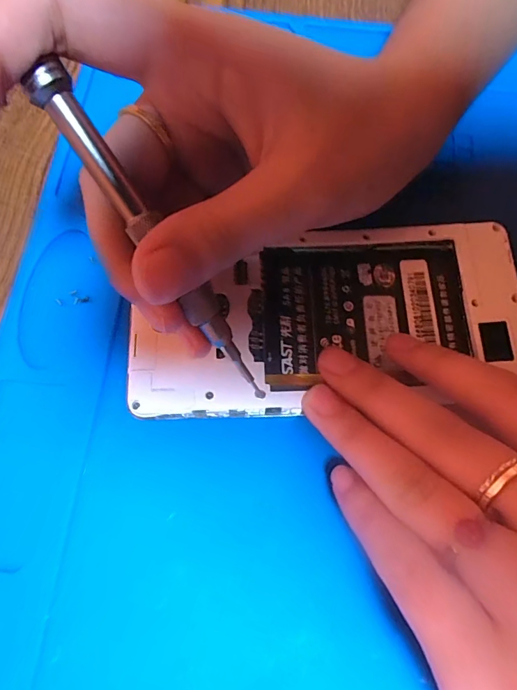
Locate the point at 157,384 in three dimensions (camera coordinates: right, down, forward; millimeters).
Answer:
(-34, 13, 145)

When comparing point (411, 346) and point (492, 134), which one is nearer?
point (411, 346)

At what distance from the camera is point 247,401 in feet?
0.475

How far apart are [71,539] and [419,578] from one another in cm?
10.7

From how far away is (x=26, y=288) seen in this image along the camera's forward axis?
165 mm

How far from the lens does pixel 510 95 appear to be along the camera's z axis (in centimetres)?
19.9

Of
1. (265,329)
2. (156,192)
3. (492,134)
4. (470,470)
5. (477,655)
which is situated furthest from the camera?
(492,134)

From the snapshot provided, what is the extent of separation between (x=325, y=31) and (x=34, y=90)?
0.556 feet

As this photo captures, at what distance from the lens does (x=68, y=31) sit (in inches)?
3.77

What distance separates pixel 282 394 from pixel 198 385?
0.028 meters

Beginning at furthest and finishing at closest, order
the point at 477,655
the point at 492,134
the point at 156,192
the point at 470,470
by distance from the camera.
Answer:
the point at 492,134 > the point at 156,192 > the point at 470,470 > the point at 477,655

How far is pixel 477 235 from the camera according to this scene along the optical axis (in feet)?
0.537

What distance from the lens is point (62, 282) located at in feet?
0.538

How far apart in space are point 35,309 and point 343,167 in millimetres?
122

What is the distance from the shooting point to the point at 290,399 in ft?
0.475

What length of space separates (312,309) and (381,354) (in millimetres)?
30

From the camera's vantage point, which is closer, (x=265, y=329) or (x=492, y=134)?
(x=265, y=329)

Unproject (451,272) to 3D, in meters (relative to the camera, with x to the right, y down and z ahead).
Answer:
(0.074, -0.028, 0.164)

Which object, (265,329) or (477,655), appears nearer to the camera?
(477,655)

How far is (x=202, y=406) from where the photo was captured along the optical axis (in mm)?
144

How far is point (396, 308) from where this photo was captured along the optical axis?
0.526ft

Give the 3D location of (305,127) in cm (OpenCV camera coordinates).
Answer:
(1.2, -5.7, 11.1)

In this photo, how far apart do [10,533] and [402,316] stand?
0.502ft
